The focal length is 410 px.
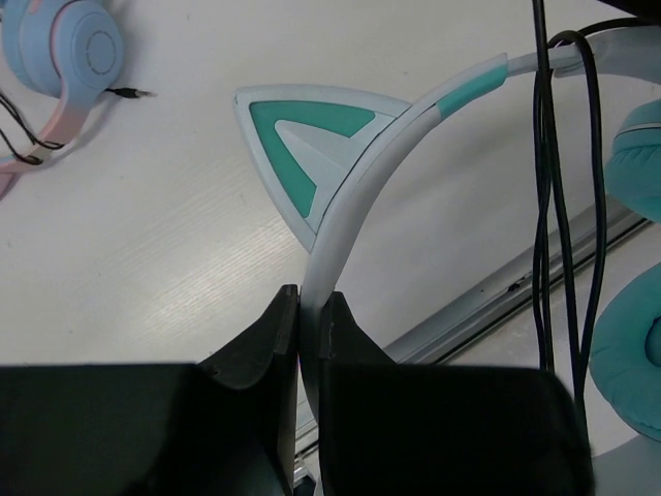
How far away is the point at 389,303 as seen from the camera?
0.37 m

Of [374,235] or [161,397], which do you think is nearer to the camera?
[161,397]

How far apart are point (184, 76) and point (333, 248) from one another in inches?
12.46

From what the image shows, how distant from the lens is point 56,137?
0.33m

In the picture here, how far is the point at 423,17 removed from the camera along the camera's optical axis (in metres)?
0.36

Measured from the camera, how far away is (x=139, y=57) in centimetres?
36.3

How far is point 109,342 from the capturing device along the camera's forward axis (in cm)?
36.7

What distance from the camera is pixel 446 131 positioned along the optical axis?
0.37m

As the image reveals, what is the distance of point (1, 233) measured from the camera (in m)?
0.36

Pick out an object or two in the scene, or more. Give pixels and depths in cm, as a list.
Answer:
- headphones (356, 202): 12.0 cm

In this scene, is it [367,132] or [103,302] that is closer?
[367,132]

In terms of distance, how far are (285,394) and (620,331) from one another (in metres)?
0.15

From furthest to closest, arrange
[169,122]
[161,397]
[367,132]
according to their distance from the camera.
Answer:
[169,122]
[367,132]
[161,397]

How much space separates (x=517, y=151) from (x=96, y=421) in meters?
0.40

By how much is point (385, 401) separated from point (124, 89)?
40.7cm

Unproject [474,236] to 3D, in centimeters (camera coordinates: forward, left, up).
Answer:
(36.8, -13.1, 1.4)

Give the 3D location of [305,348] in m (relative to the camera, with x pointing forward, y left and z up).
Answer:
(0.120, 0.007, -0.029)

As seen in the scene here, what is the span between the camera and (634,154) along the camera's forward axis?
0.14 meters
